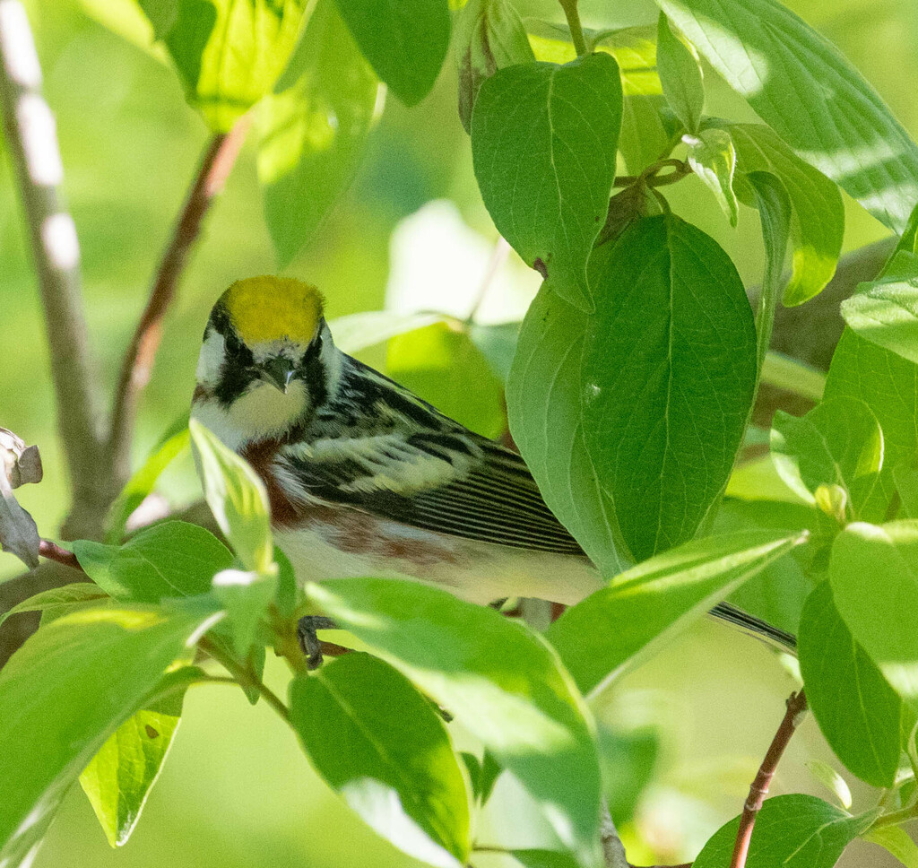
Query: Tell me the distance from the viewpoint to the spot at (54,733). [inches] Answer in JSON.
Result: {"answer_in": 8.8}
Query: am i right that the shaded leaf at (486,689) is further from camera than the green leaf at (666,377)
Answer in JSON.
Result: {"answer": false}
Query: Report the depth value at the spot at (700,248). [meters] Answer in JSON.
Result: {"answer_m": 0.273}
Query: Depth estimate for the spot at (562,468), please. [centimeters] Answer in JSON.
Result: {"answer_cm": 27.6}
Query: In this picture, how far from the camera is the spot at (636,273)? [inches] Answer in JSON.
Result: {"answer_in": 10.8}
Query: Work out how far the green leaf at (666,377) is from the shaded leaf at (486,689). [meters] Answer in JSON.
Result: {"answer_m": 0.074}
